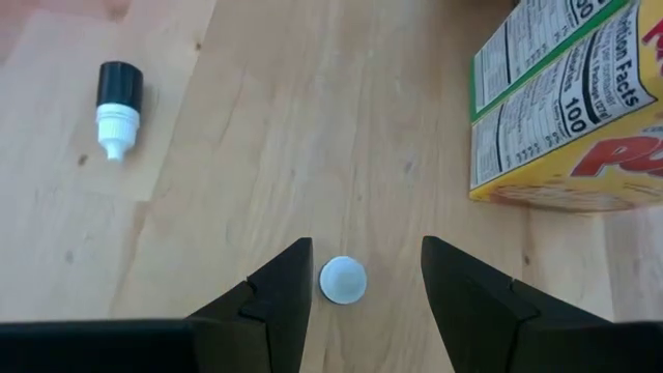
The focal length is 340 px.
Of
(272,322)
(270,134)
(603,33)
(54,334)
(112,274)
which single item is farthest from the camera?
(270,134)

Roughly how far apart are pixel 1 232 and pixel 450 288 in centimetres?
18.9

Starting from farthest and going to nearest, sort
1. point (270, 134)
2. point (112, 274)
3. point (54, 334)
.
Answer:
point (270, 134)
point (112, 274)
point (54, 334)

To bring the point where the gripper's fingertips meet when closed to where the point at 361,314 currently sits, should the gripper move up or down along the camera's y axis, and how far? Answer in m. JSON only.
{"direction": "down", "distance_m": 0.038}

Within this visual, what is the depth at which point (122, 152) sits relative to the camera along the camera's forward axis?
15.6 centimetres

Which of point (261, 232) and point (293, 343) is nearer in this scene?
point (293, 343)

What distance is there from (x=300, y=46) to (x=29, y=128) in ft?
0.476

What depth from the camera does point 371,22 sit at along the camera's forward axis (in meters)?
0.207

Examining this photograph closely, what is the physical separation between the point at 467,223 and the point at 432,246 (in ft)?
0.283

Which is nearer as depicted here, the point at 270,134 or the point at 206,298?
the point at 206,298

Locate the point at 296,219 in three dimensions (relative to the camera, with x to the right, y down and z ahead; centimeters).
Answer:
(-1.8, 1.4, 16.4)

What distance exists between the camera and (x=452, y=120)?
19.1 centimetres

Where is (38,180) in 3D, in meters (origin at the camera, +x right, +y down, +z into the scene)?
(-0.139, -0.004, 0.156)

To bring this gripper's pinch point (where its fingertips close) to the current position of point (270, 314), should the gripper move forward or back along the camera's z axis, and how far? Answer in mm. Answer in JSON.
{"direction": "back", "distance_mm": 48}

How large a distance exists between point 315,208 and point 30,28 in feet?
0.601

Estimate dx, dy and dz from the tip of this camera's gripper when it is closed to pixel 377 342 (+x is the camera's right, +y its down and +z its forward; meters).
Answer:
(0.010, 0.050, 0.042)

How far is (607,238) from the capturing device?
0.179 metres

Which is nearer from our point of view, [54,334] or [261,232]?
[54,334]

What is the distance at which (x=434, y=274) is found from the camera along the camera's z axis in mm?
94

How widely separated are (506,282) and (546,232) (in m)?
0.128

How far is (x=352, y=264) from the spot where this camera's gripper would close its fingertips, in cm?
2.1

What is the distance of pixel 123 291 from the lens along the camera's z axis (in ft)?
0.479

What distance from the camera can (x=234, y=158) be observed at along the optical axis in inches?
6.71

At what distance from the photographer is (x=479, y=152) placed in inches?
6.69

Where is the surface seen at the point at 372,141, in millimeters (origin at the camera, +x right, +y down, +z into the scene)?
(21, -26, 182)

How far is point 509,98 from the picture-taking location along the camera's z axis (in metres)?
0.148

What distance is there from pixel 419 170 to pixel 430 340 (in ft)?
0.275
